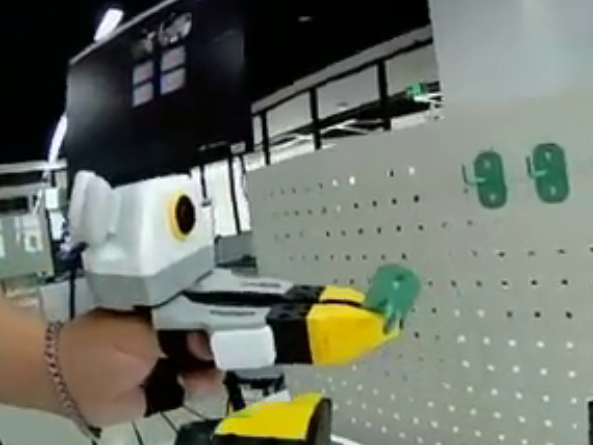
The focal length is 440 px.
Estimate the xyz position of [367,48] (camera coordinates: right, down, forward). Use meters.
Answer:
(0.642, -1.748, 4.171)

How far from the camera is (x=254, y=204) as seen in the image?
0.604m

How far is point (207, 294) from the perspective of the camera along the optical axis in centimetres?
26.0

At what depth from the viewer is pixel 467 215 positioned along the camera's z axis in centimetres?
34.0

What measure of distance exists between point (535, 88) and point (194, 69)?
7.602 ft

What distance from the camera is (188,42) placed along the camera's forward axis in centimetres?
79.6

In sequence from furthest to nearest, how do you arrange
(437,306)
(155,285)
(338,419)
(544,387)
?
1. (338,419)
2. (437,306)
3. (544,387)
4. (155,285)

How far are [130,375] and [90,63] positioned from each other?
3.174 ft

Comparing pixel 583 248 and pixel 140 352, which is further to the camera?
pixel 583 248

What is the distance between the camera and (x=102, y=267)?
0.751 ft

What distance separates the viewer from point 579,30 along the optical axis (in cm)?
215.6

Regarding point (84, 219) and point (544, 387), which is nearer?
point (84, 219)

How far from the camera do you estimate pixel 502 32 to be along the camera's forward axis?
244.6 cm

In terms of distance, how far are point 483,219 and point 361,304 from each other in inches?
6.22

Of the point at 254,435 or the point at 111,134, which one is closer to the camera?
the point at 254,435

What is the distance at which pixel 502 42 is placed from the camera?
2.455 metres

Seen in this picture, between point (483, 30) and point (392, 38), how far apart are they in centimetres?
147.4

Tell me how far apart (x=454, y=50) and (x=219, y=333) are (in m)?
3.028

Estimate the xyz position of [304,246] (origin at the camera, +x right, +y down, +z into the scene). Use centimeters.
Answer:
(1.0, 2.8, 52.5)

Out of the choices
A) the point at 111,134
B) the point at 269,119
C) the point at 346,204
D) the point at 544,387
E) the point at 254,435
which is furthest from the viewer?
the point at 269,119

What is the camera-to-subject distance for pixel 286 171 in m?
0.533

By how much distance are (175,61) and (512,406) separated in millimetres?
803

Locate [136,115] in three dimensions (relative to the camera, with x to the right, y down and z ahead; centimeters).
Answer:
(-35.4, -21.2, 87.8)
